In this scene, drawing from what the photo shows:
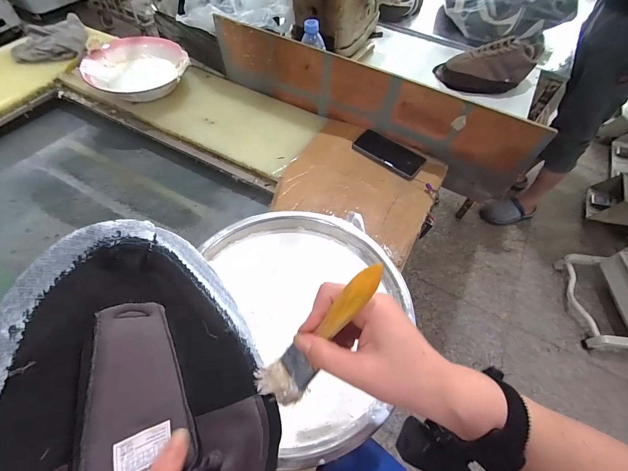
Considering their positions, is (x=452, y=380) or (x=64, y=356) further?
(x=452, y=380)

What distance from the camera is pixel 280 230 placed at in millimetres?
527

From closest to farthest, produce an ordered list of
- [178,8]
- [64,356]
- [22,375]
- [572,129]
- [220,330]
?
[22,375] < [64,356] < [220,330] < [178,8] < [572,129]

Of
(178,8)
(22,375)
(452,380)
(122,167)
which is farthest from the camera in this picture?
(178,8)

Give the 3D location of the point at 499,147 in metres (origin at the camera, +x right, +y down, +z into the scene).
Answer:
(0.403, -0.192, 0.665)

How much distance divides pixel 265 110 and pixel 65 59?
1.986 feet

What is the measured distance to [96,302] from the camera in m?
0.22

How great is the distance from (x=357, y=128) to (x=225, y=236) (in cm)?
46.1

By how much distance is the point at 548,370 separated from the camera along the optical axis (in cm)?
123.7

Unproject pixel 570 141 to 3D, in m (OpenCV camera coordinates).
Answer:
(1.166, -0.428, 1.394)

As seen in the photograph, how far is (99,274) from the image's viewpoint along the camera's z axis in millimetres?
231

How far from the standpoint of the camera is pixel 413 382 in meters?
0.22

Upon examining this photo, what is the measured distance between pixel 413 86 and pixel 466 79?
0.40 metres

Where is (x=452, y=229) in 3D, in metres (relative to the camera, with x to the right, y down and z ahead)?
(0.729, -0.030, 1.615)

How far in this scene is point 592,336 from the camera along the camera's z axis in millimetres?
1342

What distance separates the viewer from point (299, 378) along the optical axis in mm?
258

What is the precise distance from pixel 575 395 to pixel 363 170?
1188 millimetres

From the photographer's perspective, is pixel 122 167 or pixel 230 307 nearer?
pixel 230 307

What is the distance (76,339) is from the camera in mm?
206

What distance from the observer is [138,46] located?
83.3 centimetres

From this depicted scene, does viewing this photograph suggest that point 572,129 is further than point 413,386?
Yes

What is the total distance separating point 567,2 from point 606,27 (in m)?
0.21

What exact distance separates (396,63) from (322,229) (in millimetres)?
799
